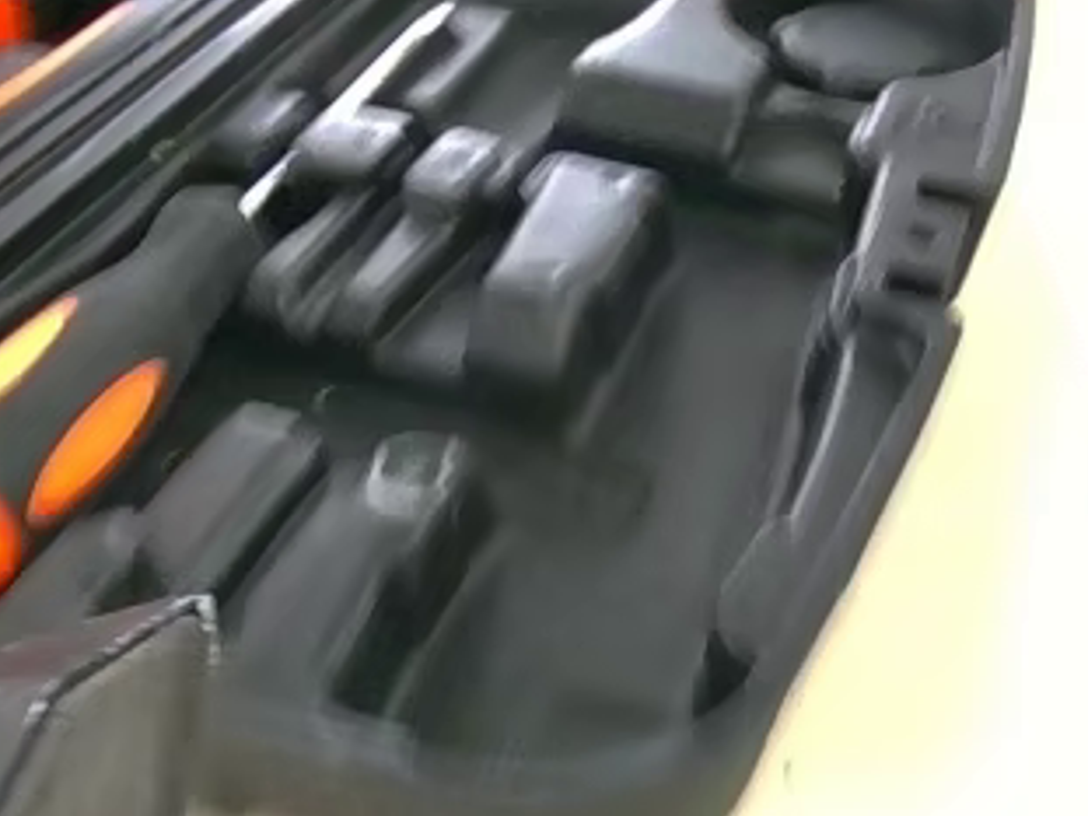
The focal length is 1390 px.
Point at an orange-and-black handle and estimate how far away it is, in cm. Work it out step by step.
Position in the image: (57, 411)
Endpoints: (5, 337), (128, 457)
Size in the image = √((128 - 5)² + (457 - 337)²) = 172 px
Actual size ≈ 2.5 cm
Depth = focal length × actual size / size in the image = 1390 × 2.5 / 172 = 20.2 cm
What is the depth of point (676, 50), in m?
0.27
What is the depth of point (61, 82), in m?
0.25
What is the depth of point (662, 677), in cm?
18.8
